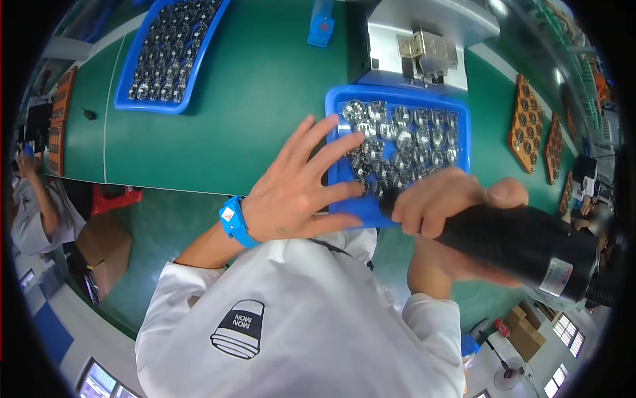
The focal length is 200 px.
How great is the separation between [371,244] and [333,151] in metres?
0.356

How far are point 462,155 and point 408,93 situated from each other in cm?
12.6

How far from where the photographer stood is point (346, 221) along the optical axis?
0.742 feet

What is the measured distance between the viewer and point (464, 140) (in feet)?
0.772

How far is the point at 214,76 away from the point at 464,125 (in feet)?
1.145

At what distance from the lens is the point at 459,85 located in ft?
0.513

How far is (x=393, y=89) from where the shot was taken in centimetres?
20.3

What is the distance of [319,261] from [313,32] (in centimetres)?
31.6

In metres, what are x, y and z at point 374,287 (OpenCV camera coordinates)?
(0.086, 0.142, 0.288)

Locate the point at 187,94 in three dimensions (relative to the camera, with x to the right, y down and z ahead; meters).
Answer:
(-0.160, -0.123, 0.183)

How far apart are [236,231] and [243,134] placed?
0.117 meters

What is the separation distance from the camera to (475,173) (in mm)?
242

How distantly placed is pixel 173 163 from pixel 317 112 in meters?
0.204

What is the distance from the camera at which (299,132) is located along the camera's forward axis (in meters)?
0.212

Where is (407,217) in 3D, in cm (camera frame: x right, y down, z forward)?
(6.5, 1.6, 14.2)

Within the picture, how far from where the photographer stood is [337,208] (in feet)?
0.823

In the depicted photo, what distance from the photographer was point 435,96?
0.206 meters

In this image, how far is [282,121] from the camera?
233 millimetres
